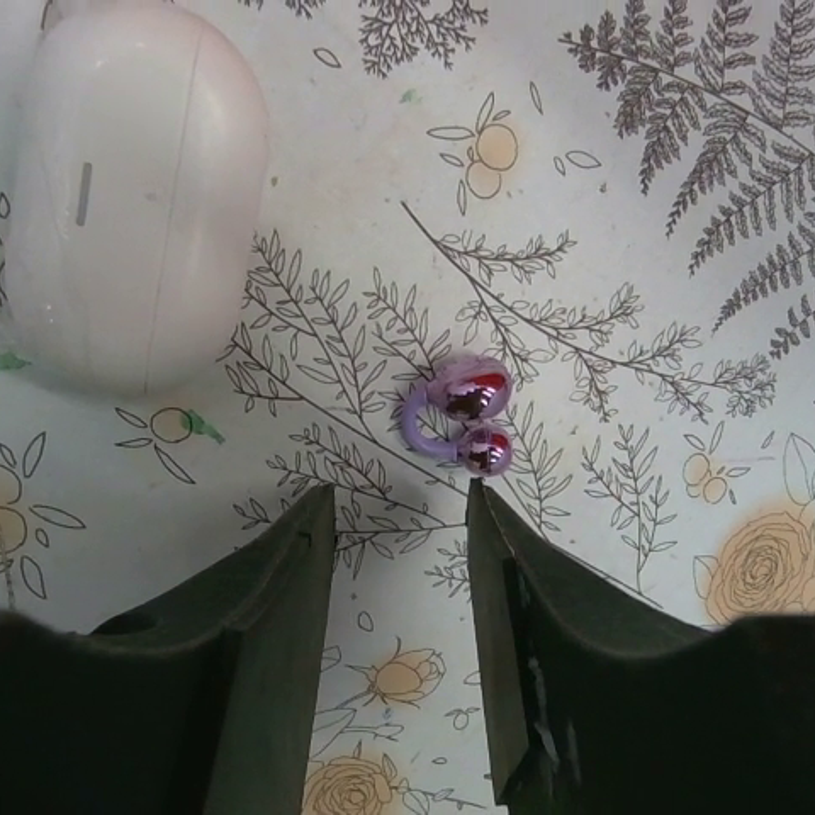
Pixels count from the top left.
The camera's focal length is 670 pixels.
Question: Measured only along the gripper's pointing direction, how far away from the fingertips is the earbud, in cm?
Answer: 1.7 centimeters.

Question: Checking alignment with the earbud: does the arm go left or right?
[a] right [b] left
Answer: a

